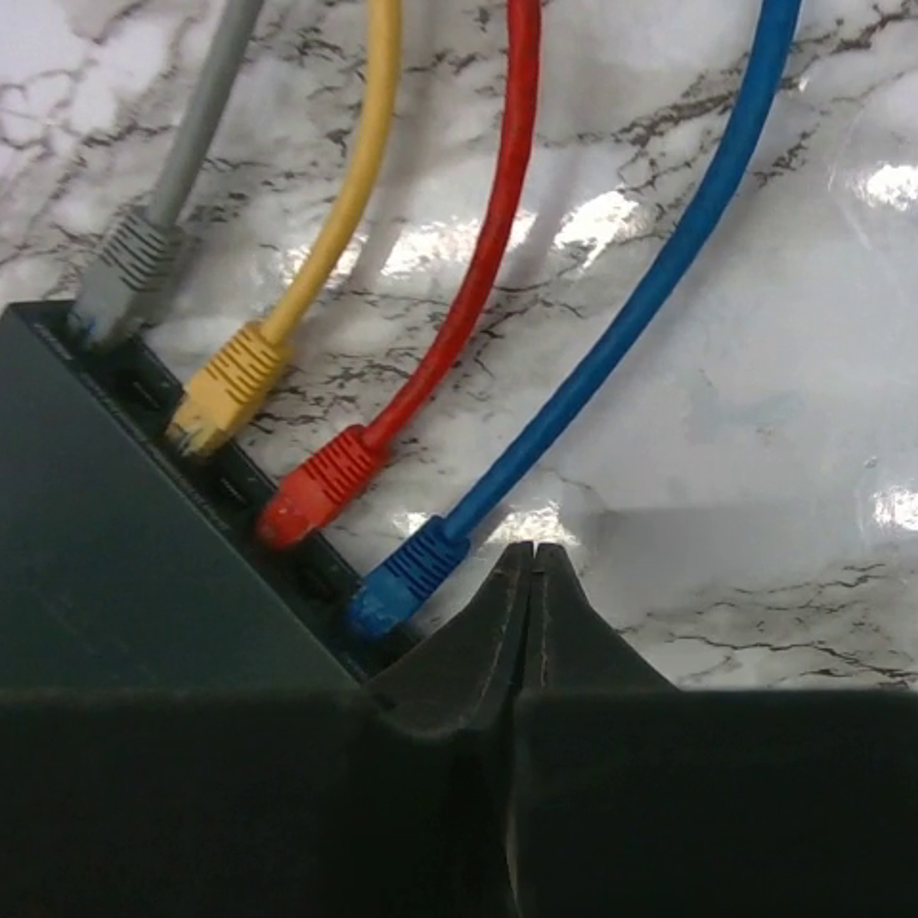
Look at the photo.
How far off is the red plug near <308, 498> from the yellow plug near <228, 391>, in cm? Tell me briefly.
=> Estimated: 2.8 cm.
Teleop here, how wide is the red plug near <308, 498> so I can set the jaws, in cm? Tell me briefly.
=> About 1.3 cm, judging by the image.
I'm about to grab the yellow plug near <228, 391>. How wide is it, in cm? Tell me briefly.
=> Probably around 1.4 cm.
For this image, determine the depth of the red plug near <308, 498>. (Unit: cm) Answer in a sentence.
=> The camera is 16.3 cm from the red plug near <308, 498>.
